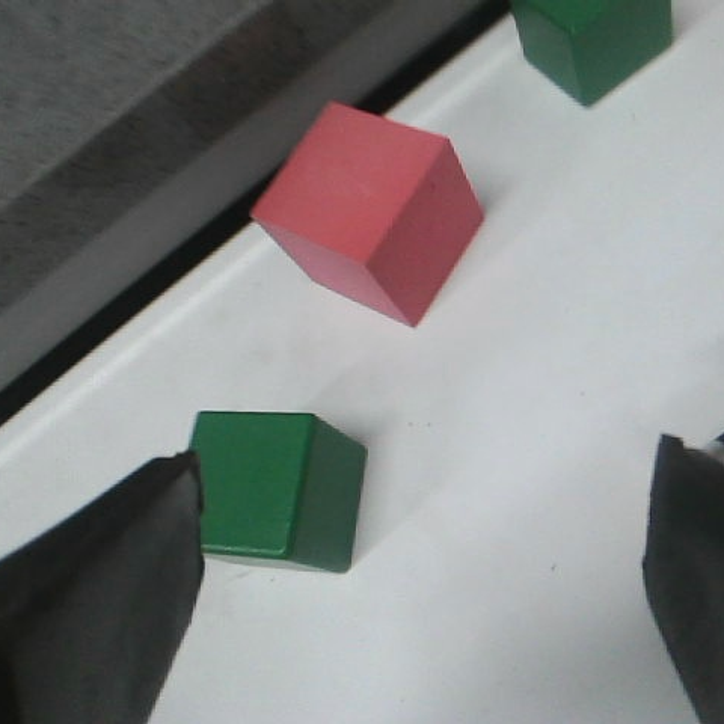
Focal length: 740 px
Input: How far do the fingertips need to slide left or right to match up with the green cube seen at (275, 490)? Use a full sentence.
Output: To line the gripper up with the green cube seen at (275, 490), it needs to move 4.5 cm to the left.
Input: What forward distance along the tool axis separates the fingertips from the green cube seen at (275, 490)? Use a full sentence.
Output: Counting only the direction the gripper points, the green cube seen at (275, 490) is ahead of the jaw tips by 11.1 cm.
